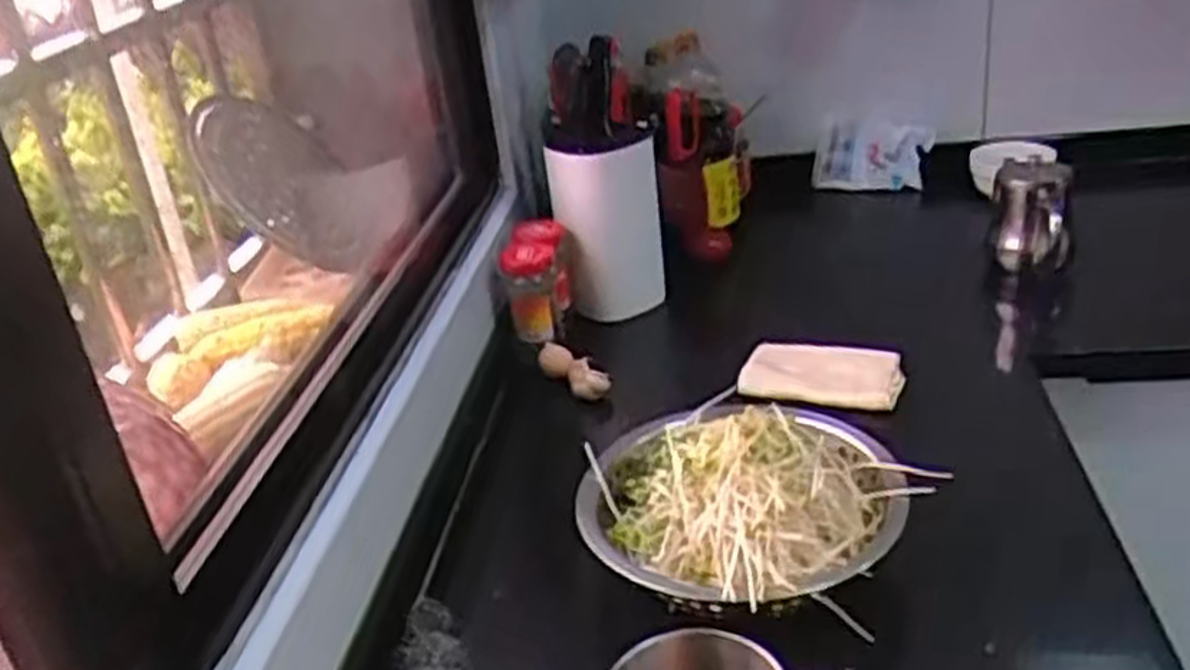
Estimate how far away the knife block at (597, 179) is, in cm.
137.0
